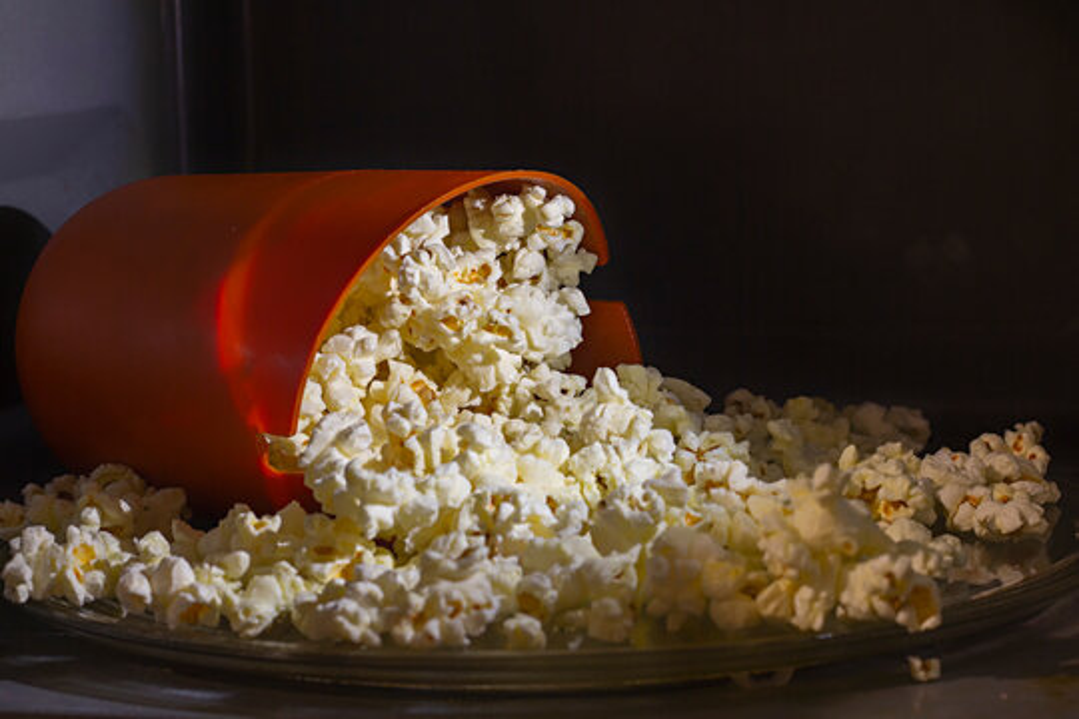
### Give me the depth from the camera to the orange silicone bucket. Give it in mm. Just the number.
538

